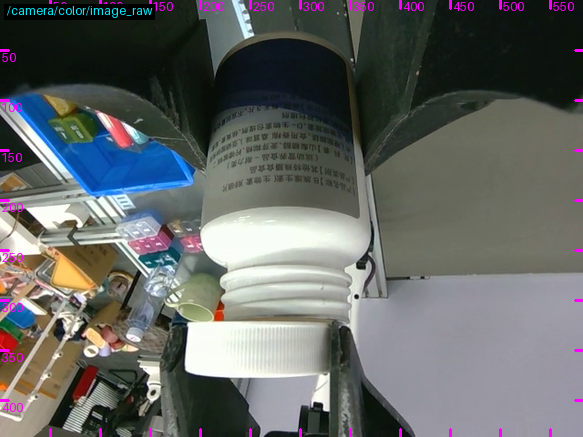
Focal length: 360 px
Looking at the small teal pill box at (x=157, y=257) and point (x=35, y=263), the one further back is point (x=35, y=263).
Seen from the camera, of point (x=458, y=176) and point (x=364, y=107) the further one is point (x=458, y=176).
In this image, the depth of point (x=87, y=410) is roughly 408.8cm.
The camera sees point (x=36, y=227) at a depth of 83.5cm.
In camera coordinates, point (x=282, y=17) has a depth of 42.1cm.
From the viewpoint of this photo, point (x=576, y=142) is 47.7cm away.
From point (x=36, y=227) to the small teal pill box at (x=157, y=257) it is 33.4cm.
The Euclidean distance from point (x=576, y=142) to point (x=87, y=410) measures 508.8cm.
